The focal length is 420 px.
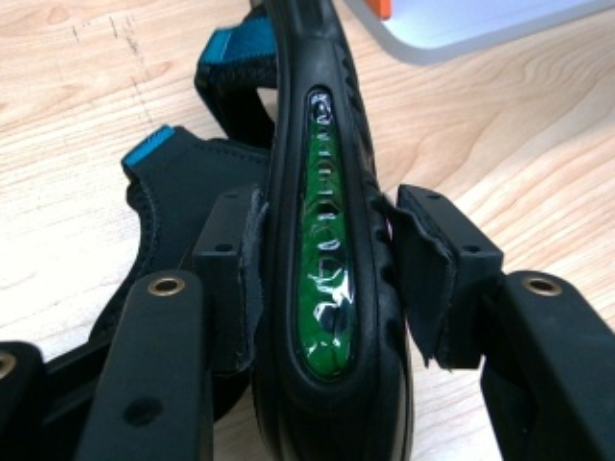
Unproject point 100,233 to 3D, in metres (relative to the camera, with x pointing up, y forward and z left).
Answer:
(-0.001, 0.175, 0.088)

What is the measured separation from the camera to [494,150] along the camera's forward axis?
0.734 ft

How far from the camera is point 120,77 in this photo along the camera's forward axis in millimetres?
215

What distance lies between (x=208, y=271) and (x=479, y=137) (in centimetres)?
19.5

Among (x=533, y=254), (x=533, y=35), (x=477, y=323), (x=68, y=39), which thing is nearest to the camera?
(x=477, y=323)

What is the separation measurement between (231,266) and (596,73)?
0.954 feet

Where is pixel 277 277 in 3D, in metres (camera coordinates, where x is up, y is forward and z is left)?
(-0.011, 0.094, 0.007)

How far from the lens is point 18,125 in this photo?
0.194 metres

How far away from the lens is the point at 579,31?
0.282 metres

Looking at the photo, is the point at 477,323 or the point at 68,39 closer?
the point at 477,323

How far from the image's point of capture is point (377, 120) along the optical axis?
0.732 ft

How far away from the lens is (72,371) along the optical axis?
66mm

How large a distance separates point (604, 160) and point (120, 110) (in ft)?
0.848

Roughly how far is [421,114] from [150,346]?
20.6 cm

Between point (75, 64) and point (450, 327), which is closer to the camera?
point (450, 327)

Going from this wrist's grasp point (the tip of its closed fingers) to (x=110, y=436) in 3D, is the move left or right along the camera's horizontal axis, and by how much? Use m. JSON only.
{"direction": "left", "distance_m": 0.025}

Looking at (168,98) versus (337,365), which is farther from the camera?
(168,98)

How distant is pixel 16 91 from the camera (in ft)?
0.667

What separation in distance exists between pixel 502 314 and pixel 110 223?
160mm

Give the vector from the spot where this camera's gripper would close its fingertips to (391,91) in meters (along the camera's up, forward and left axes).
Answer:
(0.074, 0.127, -0.044)

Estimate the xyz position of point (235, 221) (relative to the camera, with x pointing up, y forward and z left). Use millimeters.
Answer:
(2, 88, 15)

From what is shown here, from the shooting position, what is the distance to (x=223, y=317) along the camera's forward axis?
7.9 cm

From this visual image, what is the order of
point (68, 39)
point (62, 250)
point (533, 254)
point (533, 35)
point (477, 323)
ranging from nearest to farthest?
1. point (477, 323)
2. point (62, 250)
3. point (533, 254)
4. point (68, 39)
5. point (533, 35)

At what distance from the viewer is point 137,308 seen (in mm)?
67

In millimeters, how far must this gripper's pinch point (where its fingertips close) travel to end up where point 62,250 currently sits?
122

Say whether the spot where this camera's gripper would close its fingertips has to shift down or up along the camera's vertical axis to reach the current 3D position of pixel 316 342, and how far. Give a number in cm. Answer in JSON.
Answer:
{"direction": "down", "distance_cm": 2.8}
